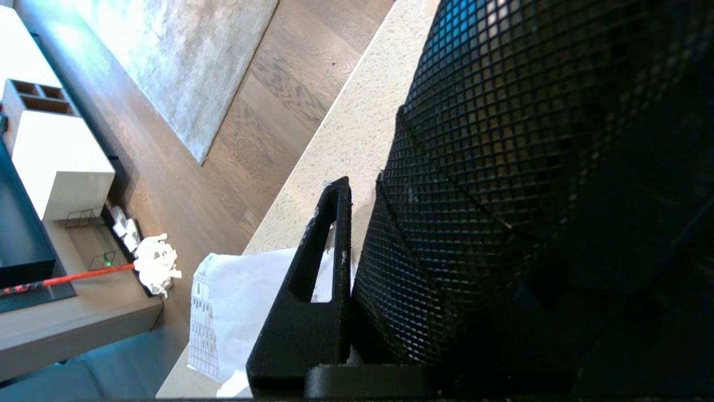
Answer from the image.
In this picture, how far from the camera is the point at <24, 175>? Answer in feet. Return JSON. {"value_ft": 7}
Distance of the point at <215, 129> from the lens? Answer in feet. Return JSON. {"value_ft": 6}
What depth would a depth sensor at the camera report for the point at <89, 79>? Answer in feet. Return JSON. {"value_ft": 9}
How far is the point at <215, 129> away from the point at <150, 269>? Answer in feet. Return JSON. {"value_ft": 3}
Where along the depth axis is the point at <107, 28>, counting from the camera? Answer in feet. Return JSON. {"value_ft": 8}
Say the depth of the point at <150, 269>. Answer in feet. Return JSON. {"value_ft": 7}
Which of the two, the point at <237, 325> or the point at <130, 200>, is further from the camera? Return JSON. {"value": "point at <130, 200>"}
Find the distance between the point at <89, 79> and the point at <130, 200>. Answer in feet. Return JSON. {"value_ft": 3}
